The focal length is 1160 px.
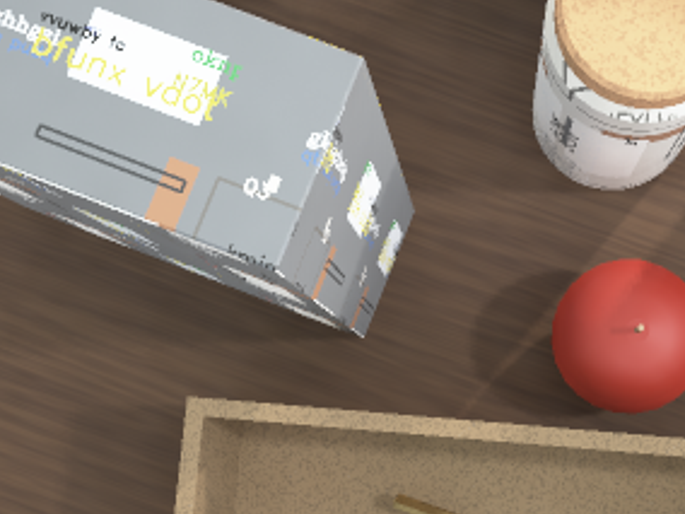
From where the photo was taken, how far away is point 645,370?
0.44 metres

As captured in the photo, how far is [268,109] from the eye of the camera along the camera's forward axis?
310mm

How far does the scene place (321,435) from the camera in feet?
1.66

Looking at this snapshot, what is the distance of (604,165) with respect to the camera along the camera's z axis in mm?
461

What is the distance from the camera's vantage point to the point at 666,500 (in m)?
0.48

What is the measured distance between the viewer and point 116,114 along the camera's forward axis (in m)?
0.31

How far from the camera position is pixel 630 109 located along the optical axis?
391 mm

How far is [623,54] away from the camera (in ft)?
1.24

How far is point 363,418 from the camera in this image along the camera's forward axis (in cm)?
43.2
